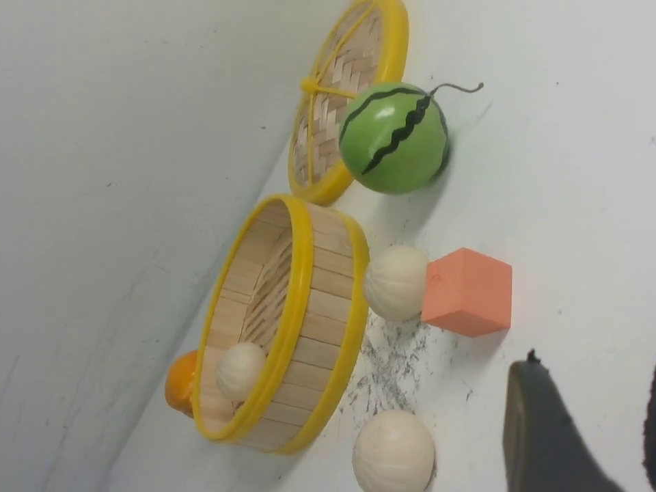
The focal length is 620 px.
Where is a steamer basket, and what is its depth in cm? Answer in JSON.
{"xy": [290, 306], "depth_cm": 45.2}
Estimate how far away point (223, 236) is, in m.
0.88
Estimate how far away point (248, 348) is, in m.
0.55
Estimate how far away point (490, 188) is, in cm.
38.5
